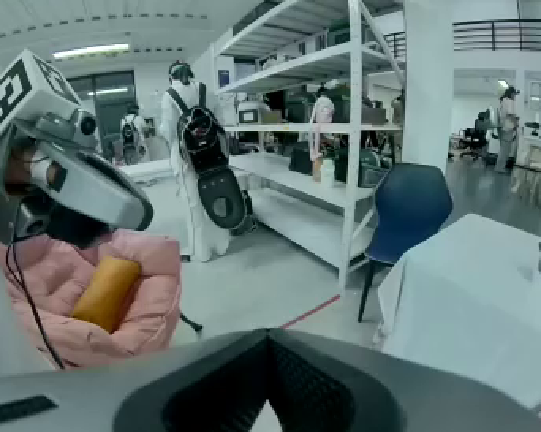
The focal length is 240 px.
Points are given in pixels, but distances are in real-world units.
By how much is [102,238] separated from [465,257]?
0.946 metres

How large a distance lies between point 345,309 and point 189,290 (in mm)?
1092

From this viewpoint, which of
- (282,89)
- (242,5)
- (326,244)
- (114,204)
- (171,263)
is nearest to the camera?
(114,204)

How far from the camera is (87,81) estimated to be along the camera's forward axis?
410.9 centimetres

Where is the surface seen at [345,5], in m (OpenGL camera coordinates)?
(0.532, 1.515, -1.354)

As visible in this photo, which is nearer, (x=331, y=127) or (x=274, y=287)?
(x=331, y=127)

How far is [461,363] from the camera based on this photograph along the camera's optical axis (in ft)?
1.863

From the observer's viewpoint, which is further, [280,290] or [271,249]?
[271,249]

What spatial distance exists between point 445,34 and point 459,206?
1.973 m

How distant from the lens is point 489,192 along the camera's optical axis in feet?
8.622

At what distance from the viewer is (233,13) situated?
121.66 inches

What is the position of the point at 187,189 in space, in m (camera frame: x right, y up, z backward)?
(-0.639, 0.207, -1.788)

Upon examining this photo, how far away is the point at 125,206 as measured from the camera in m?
0.168

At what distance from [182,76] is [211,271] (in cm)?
148.4

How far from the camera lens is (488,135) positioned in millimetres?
4200

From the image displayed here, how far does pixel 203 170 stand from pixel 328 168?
889 mm

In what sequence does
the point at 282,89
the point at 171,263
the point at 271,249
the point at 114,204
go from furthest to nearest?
the point at 282,89 > the point at 271,249 > the point at 171,263 > the point at 114,204

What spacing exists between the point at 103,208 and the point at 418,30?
1.776 metres

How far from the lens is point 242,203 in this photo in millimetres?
1763

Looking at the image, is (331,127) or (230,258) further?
(230,258)

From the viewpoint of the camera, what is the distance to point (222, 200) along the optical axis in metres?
1.774

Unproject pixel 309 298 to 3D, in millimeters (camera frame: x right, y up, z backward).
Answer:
(255, -544, -1522)

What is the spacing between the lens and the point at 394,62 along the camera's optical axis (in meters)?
1.223
